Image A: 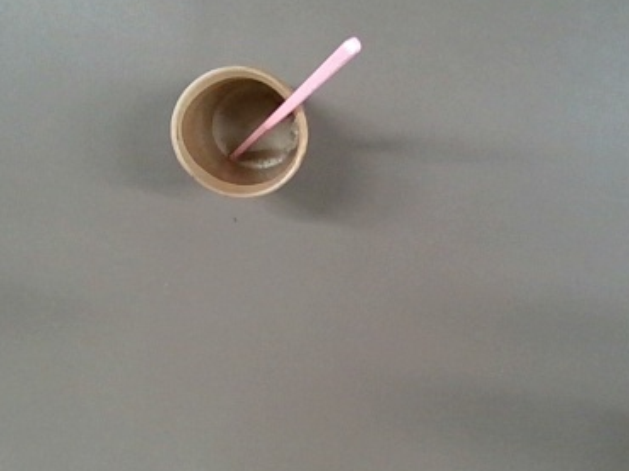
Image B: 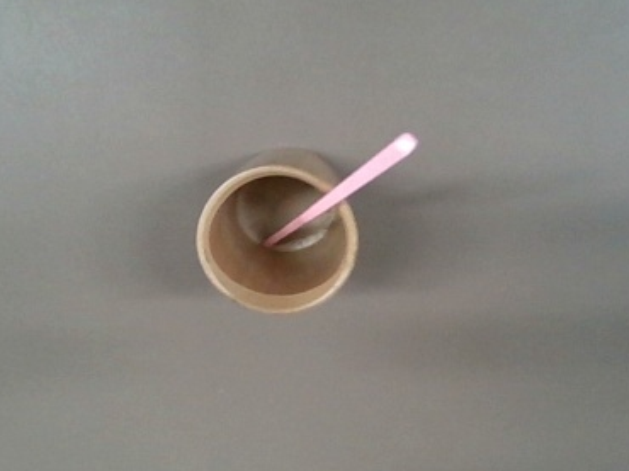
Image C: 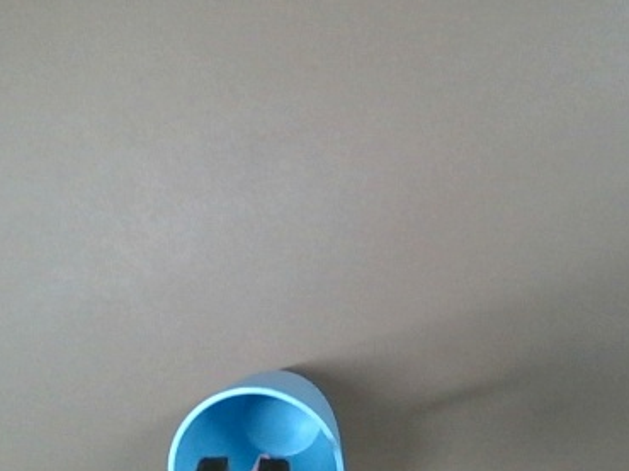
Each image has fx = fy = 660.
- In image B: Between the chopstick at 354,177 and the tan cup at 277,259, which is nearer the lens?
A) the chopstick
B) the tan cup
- A
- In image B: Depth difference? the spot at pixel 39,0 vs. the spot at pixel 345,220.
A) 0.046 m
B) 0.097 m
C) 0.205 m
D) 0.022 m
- B
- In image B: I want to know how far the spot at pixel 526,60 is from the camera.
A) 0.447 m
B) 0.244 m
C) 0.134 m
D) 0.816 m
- A
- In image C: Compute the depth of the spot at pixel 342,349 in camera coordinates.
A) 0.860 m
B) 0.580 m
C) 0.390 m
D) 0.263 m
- C
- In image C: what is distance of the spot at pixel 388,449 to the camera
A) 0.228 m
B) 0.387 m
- B
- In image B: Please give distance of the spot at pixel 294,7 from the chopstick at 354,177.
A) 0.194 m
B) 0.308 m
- A
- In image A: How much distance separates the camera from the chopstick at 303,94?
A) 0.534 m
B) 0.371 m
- B
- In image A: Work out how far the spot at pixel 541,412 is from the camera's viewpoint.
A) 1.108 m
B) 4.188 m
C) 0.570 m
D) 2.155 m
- C
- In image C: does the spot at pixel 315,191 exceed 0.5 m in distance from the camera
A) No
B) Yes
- A
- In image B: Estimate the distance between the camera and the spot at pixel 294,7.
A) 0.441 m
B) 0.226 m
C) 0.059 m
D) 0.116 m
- A
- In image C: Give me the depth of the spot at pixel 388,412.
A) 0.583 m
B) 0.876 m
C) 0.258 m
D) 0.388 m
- D
